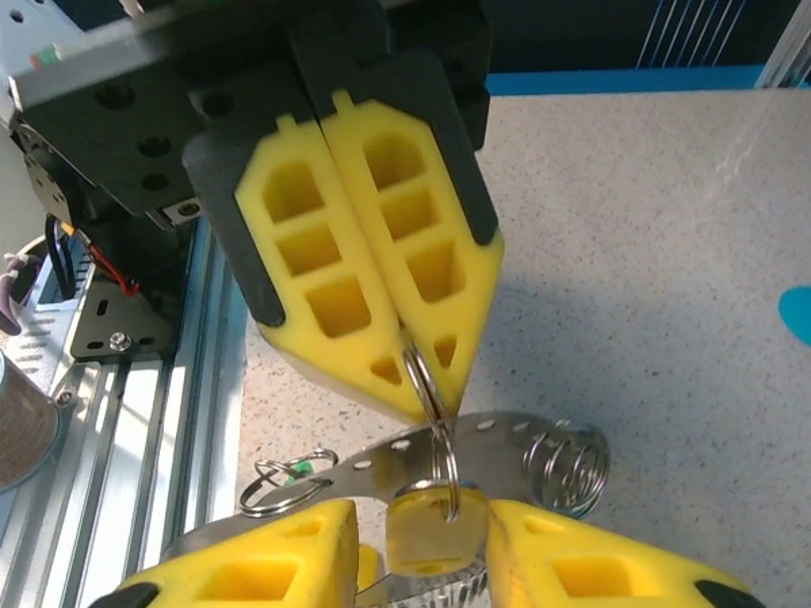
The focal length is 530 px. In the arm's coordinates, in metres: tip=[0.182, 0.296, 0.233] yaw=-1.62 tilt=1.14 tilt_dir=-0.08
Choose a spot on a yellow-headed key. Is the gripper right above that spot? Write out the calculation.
Yellow-headed key: pixel (428, 527)
Going straight down, the gripper lands at: (417, 556)
Error right in the picture ≈ 0.003 m
Error up in the picture ≈ 0.005 m
Picture right, in the arm's axes = (cos(yaw), sin(yaw)) = (cos(-1.62), sin(-1.62)) = (-0.049, -0.999)
Picture up, in the arm's axes = (-sin(yaw), cos(yaw)) = (0.999, -0.049)
Move = error right × picture right + error up × picture up = 0.003 × (-0.049, -0.999) + 0.005 × (0.999, -0.049) = (0.005, -0.003) m
Target = tip + move = (0.182, 0.296) + (0.005, -0.003) = (0.187, 0.293) m
Distance to move = √(0.005² + (-0.003)²) = 0.006 m
Lined up (within 0.02 m)? 0.006 < 0.02, so yes
